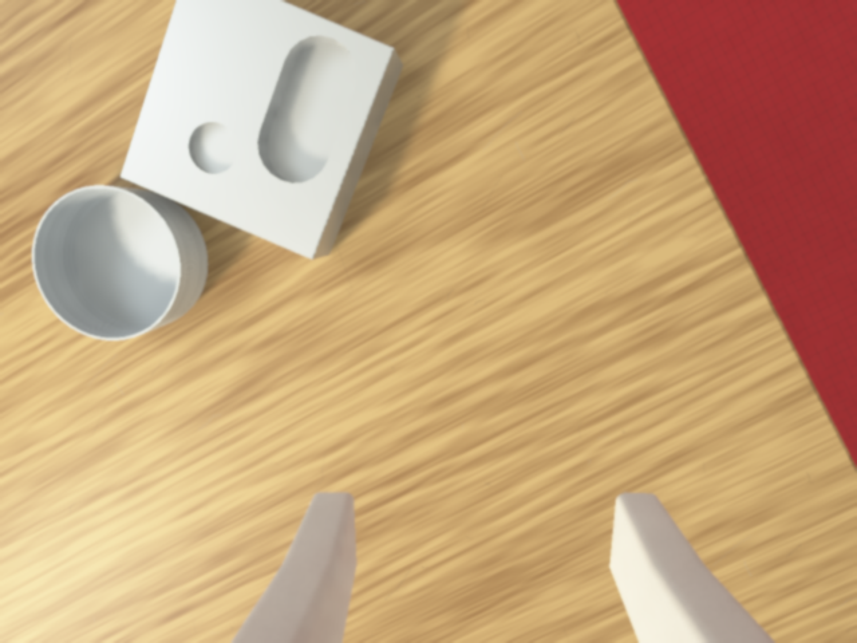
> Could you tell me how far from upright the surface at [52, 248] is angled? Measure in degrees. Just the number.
1
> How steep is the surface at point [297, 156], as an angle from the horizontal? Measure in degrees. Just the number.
0
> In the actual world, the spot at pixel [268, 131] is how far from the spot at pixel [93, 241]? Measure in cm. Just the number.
12.7
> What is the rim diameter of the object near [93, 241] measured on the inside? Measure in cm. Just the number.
7.7
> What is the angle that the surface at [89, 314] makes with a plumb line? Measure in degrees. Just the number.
1
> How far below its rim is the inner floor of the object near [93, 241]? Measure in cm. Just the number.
3.3
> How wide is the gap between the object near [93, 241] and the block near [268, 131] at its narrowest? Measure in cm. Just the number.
0.5
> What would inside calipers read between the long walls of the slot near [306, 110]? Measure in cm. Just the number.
3.6
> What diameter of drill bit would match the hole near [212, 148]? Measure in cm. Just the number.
2.5
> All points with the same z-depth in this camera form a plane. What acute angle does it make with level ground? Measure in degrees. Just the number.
11
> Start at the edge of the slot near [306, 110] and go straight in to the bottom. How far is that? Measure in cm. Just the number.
1.5
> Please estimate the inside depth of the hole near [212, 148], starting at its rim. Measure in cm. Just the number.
0.6
